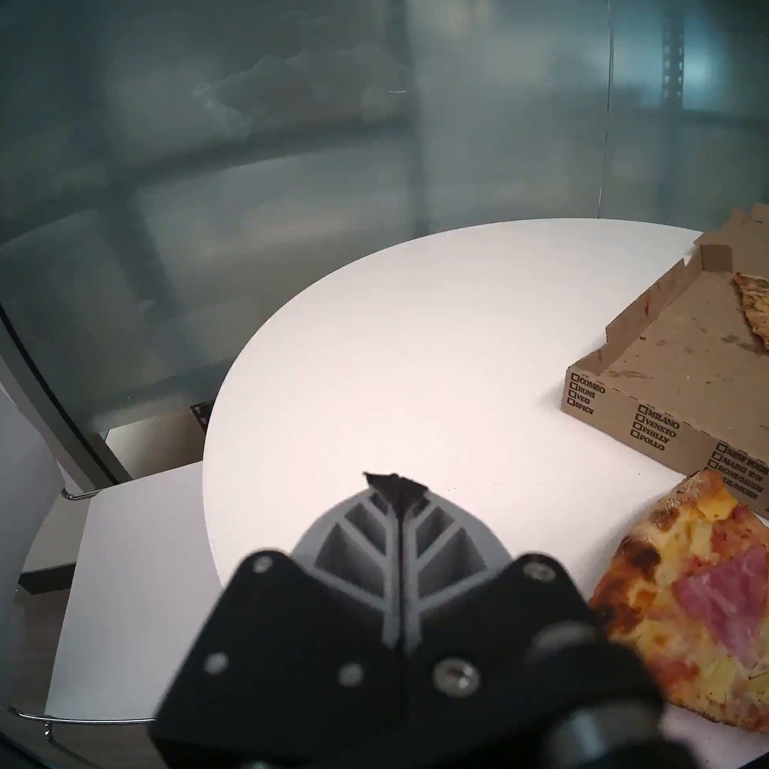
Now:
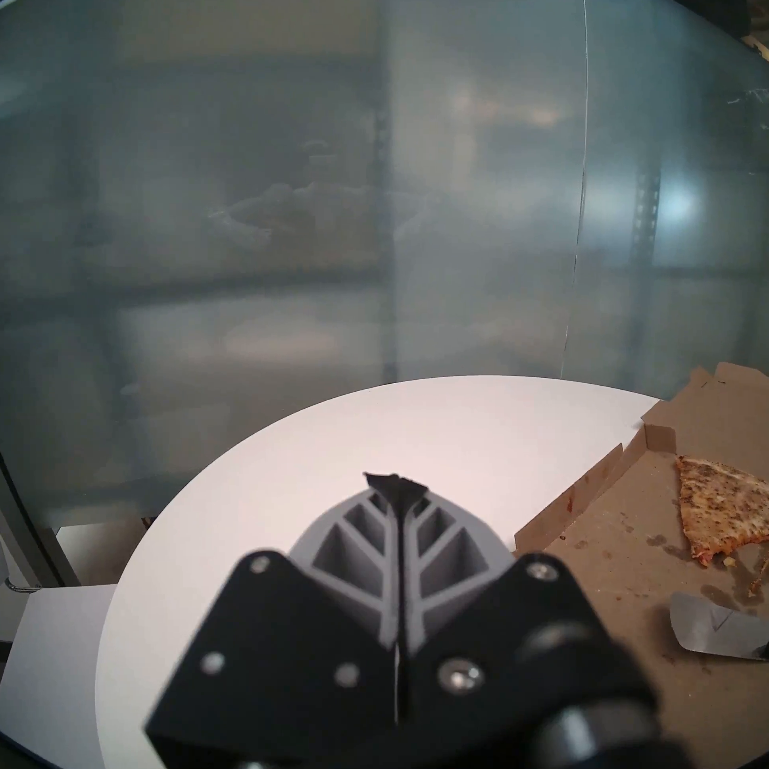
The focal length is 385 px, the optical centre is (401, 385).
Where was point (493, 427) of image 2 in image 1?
[548, 259]
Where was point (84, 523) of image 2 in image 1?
[132, 421]
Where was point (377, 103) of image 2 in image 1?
out of view
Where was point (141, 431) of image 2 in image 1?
[178, 318]
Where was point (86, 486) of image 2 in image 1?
[130, 384]
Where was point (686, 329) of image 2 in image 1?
[717, 175]
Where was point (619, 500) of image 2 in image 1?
[688, 308]
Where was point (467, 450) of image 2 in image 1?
[527, 279]
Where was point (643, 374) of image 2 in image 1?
[677, 221]
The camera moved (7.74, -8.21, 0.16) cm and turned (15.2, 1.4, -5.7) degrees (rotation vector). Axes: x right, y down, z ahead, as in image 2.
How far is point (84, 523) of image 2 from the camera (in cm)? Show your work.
Match in image 1: (132, 421)
Lens distortion: too large to triangulate
Depth by eye ≈ 81.3 cm
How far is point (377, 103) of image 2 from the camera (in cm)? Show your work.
Match in image 1: out of view, so can't triangulate
Depth by eye ≈ 69.0 cm
